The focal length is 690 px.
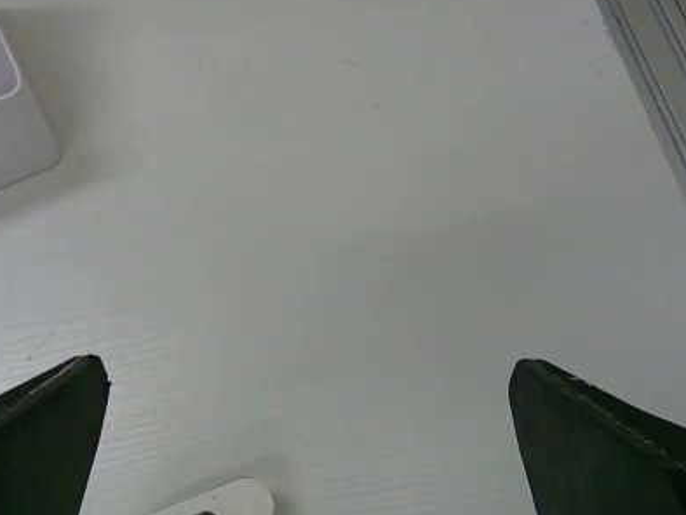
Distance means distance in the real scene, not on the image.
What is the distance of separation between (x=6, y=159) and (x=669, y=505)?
379 millimetres

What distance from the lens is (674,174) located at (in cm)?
43.2

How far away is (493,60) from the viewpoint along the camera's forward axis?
45.8 centimetres

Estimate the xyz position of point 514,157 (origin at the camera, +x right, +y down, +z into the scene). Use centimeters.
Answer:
(10.4, -6.1, 42.7)

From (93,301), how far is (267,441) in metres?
0.122

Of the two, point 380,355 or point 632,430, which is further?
point 380,355

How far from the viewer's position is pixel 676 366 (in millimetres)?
377

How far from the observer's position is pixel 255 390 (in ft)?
1.161

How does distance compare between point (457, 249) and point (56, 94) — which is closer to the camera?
point (457, 249)

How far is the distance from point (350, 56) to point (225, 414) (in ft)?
0.802

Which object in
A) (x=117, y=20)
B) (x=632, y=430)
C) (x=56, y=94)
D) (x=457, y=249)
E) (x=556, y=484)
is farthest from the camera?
(x=117, y=20)

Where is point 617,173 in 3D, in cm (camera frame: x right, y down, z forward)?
(16.6, -5.1, 42.8)

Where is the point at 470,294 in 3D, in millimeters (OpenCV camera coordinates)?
(71, 21, 386)

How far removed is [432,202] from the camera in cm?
40.9

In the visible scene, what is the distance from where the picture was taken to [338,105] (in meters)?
0.434

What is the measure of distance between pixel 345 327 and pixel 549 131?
18.5 centimetres

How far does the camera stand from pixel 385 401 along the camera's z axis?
1.171 ft

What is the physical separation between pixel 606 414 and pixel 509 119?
14.03 inches

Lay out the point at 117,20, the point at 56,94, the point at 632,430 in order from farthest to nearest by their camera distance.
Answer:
the point at 117,20
the point at 56,94
the point at 632,430

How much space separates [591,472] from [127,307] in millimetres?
304

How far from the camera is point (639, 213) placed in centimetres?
41.7

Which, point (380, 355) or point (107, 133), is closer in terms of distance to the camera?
point (380, 355)

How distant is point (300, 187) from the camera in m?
0.407
